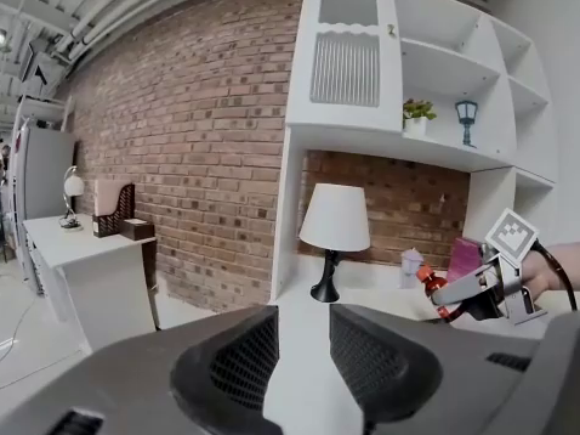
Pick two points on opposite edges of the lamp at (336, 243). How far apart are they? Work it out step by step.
Real size ≈ 16.7 cm
Endpoints: (308, 243), (369, 243)
Apparent size = 369 - 308 = 61 px
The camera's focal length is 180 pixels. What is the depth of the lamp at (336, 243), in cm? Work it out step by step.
Depth = focal length * real size / apparent size = 180 * 16.7 / 61 = 49.3 cm
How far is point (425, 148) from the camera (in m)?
0.465
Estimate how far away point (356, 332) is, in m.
0.077
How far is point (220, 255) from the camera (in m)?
0.872
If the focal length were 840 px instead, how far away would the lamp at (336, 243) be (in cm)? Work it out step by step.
Depth = focal length * real size / apparent size = 840 * 16.7 / 61 = 230.0 cm
